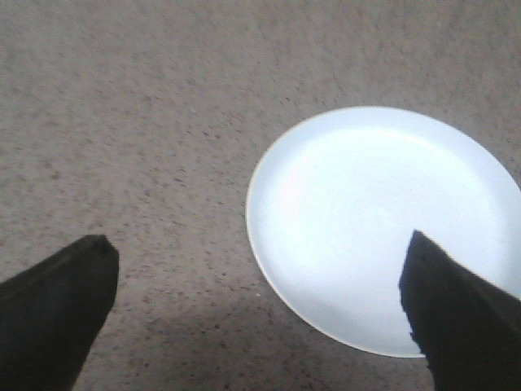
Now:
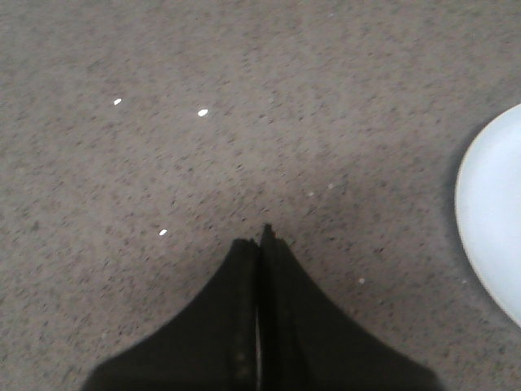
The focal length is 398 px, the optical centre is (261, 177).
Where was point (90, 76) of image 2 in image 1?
[129, 62]
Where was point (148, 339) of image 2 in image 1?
on the gripper
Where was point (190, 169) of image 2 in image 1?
[217, 136]
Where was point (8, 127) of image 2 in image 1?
[44, 94]
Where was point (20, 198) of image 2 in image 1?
[47, 150]
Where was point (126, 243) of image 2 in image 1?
[150, 192]
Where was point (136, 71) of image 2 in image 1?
[171, 61]
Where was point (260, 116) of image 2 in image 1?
[284, 99]
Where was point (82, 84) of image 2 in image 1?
[120, 67]
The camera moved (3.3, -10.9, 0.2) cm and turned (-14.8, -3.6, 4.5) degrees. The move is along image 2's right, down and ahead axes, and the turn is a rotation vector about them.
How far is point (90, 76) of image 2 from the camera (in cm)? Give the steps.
In image 1: (129, 62)
Lens distortion: small
Without the rotation = (129, 62) rotated by (14.8, 3.6, -4.5) degrees = (129, -46)
Shift in y = -46 − 76 = -122 px
Pixels from centre = -46 − 177 = -223 px
Depth = (focal length × move down − pixels from centre × move ahead) ÷ shift = (398 × (-10.9) − (-223) × 0.2) ÷ (-122) = (-4338.2 − (-44.6)) ÷ (-122) = -4293.6 ÷ (-122) = 35.2 cm
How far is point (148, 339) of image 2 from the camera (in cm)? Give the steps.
In image 1: it moves with the camera, so can't triangulate
Depth by eye ≈ 6.8 cm
